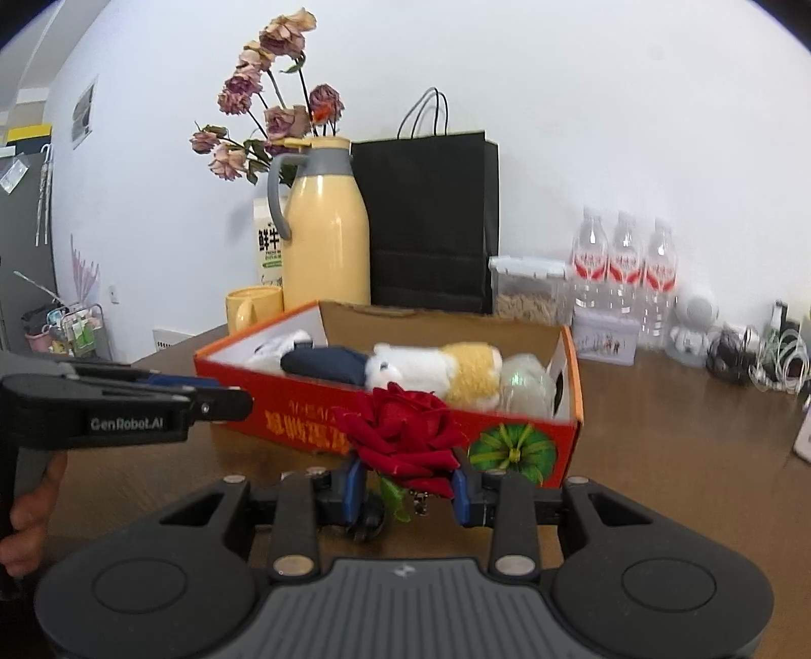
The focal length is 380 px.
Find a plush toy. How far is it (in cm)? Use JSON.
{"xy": [460, 374], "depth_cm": 30.7}
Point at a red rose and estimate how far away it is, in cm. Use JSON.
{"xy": [404, 435], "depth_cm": 12.7}
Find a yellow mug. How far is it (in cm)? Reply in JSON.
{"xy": [249, 305], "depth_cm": 51.8}
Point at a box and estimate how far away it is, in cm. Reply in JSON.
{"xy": [291, 412], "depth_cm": 28.9}
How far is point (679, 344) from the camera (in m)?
0.52
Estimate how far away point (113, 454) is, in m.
0.28
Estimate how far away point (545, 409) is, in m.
0.32
